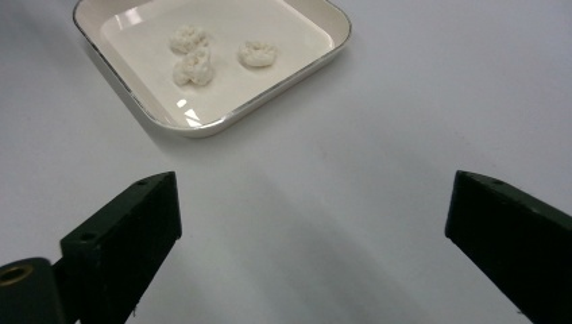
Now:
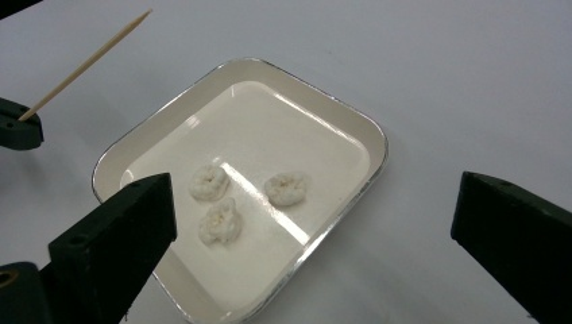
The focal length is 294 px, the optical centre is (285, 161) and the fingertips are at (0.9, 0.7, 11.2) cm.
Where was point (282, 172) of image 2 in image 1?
[257, 39]
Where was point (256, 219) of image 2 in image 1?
[227, 73]
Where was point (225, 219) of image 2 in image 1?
[200, 62]
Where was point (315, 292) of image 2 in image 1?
[268, 130]
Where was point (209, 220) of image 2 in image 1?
[185, 64]
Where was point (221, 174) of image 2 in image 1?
[201, 32]
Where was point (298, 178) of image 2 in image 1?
[270, 46]
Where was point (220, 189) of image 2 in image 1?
[198, 44]
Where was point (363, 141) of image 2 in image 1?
[330, 32]
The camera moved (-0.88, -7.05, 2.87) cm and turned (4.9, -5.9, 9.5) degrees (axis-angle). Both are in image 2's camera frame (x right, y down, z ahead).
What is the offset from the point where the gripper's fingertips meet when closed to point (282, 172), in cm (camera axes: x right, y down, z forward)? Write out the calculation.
Match in image 1: (257, 39)
Lens distortion: small
Without the rotation = (257, 39) rotated by (-4.9, 5.9, -9.5) degrees = (271, 72)
Shift in y = 72 - 172 = -100 px
Pixels from centre = 72 - 161 = -89 px
Depth = (focal length * move down - pixels from centre * move ahead) / shift = (294 * (-7.05) - (-89) * 2.87) / (-100) = (-2072.7 - (-255.43)) / (-100) = -1817.27 / (-100) = 18.2 cm
Right of the camera = (x - centre x) * depth / focal length = (282 - 285) * 18.2 / 294 = -0.2 cm
Down from the camera = (y - centre y) * depth / focal length = (172 - 161) * 18.2 / 294 = 0.7 cm
Offset = (right, down, depth) - fingertips = (-0.2, 0.7, 18.2) - (0.9, 0.7, 11.2) = (-1.1, 0.0, 7.0) cm
Between the fingers? no
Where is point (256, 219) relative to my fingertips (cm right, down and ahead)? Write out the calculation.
Match in image 1: (227, 73)
Lens distortion: small
Without the rotation = (227, 73) rotated by (-4.9, 5.9, -9.5) degrees = (248, 109)
Shift in y = 109 - 219 = -110 px
Pixels from centre = 109 - 161 = -52 px
Depth = (focal length * move down - pixels from centre * move ahead) / shift = (294 * (-7.05) - (-52) * 2.87) / (-110) = (-2072.7 - (-149.24)) / (-110) = -1923.46 / (-110) = 17.5 cm
Right of the camera = (x - centre x) * depth / focal length = (256 - 285) * 17.5 / 294 = -1.7 cm
Down from the camera = (y - centre y) * depth / focal length = (219 - 161) * 17.5 / 294 = 3.5 cm
Offset = (right, down, depth) - fingertips = (-1.7, 3.5, 17.5) - (0.9, 0.7, 11.2) = (-2.6, 2.8, 6.3) cm
Between the fingers? no
